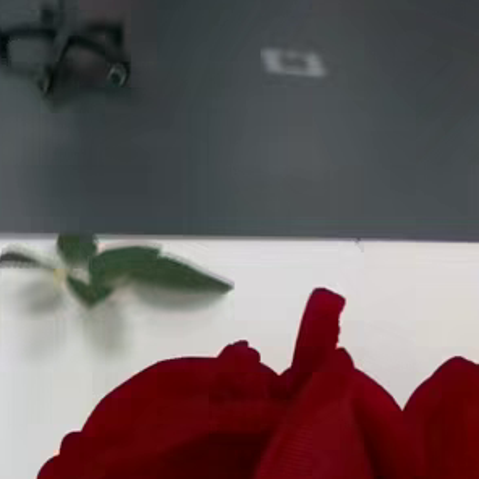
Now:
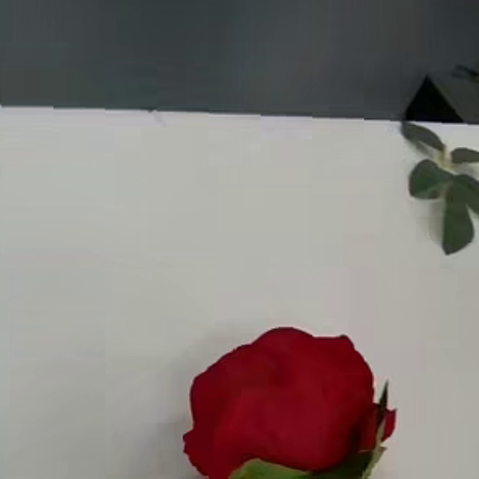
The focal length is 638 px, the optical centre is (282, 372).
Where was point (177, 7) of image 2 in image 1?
[435, 124]
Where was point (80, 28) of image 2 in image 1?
[345, 147]
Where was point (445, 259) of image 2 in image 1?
out of view
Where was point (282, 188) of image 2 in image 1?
[458, 305]
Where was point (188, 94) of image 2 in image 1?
[435, 202]
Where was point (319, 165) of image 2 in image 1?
out of view
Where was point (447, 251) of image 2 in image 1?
out of view
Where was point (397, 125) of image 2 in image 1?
out of view
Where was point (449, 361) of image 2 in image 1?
out of view
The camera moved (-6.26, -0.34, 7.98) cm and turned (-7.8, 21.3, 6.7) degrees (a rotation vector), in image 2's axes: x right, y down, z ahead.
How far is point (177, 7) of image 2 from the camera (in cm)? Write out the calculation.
Same point in image 1: (435, 124)
Lens distortion: too large to triangulate
Estimated depth ≈ 208.4 cm
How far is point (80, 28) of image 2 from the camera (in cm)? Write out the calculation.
Same point in image 1: (345, 147)
Lens distortion: too large to triangulate
Estimated depth ≈ 177.1 cm
